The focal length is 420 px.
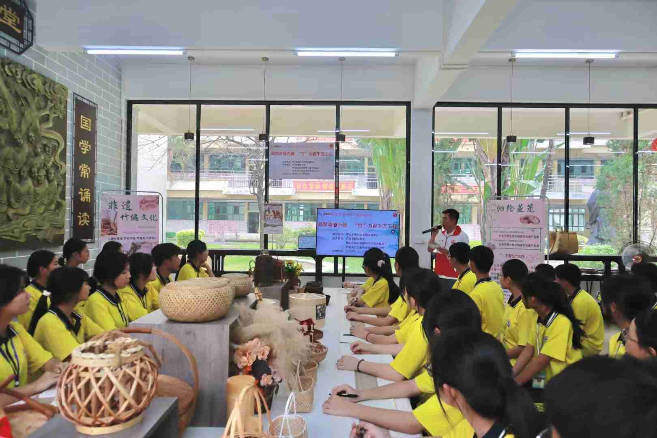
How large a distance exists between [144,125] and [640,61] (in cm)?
669

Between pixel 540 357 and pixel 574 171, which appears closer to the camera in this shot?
pixel 540 357

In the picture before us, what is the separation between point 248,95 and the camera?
19.0ft

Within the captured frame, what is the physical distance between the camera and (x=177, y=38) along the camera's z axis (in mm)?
3939

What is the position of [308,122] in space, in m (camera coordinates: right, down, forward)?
(-0.28, -1.36, 5.93)

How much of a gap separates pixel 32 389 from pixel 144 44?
131 inches

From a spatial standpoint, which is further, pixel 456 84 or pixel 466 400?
pixel 456 84

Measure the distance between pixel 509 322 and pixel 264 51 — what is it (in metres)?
3.19

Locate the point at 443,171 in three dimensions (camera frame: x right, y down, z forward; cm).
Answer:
(160, -66, 586)

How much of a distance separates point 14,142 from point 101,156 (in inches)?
65.7

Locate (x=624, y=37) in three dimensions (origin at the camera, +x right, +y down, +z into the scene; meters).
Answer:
(2.73, -1.67, 3.89)

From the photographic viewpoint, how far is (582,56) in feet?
12.9

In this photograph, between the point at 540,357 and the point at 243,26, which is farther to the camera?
the point at 243,26

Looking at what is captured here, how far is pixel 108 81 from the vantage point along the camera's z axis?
5398mm

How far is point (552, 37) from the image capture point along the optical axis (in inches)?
153

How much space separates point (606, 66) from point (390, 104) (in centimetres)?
291

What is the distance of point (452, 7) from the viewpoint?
3.65 m

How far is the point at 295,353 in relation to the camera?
1.45 m

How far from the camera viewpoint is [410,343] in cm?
190

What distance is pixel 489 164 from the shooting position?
19.4 feet

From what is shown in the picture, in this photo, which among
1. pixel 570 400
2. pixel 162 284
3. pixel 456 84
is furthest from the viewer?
pixel 456 84

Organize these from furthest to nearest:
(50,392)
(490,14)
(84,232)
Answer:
1. (84,232)
2. (490,14)
3. (50,392)

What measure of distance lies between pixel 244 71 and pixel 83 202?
8.72 ft
